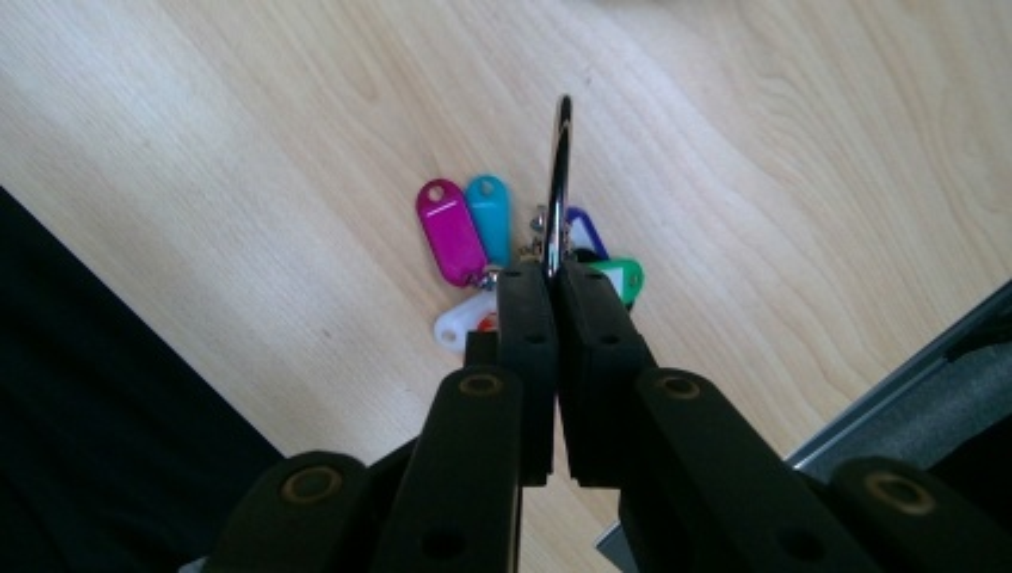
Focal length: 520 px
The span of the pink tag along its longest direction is 0.046 metres.
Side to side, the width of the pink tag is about 0.018 metres.
